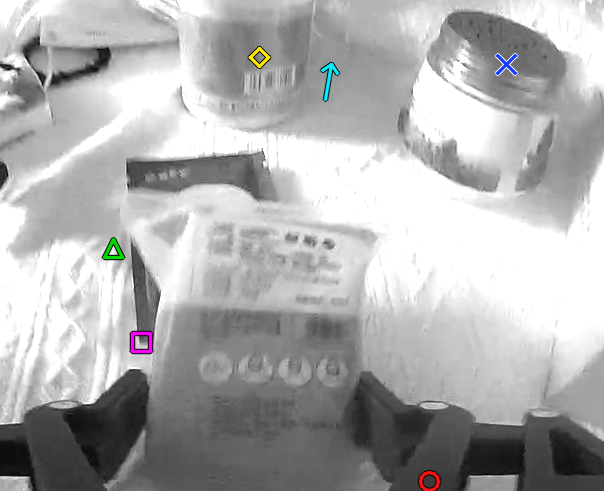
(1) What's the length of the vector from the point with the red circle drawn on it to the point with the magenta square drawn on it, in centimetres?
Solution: Estimated: 14.3cm.
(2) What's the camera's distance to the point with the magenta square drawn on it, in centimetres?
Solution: The point with the magenta square drawn on it sits about 18.6cm away.
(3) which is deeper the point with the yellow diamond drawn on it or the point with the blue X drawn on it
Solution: The point with the yellow diamond drawn on it is the more distant one.
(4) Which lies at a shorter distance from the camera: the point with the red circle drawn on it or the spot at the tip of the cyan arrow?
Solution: Going with the point with the red circle drawn on it.
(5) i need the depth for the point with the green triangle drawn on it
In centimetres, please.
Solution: It's about 21.4cm away.
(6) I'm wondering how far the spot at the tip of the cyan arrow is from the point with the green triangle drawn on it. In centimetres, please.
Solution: Around 20.4cm.
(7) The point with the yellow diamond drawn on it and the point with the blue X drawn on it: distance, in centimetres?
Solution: About 12.1cm, straight-line.
